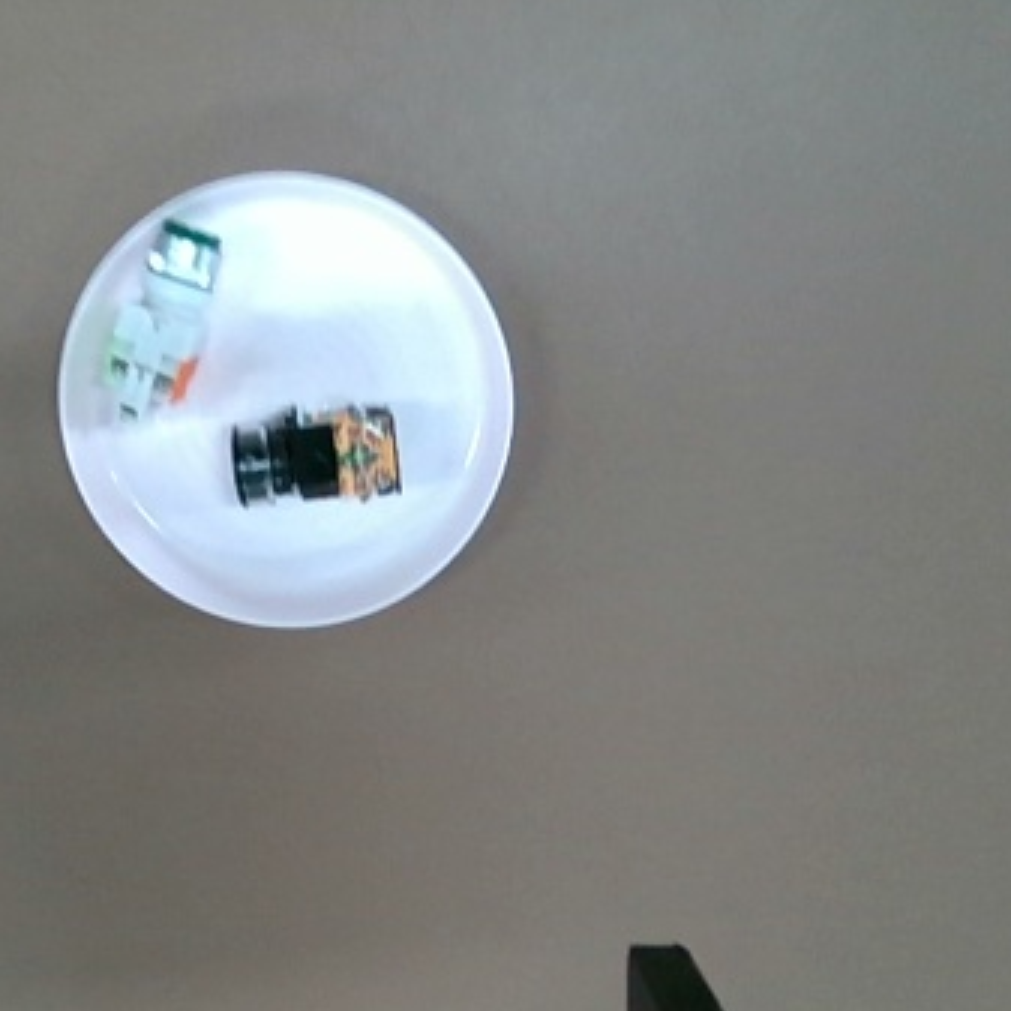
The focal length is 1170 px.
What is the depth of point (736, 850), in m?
0.540
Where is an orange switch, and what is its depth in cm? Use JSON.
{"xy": [319, 460], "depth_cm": 46.7}
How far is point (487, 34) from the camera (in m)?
0.447
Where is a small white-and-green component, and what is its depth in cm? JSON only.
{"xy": [160, 343], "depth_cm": 44.7}
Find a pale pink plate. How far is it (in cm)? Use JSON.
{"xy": [295, 598], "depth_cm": 50.1}
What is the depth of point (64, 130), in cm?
46.0
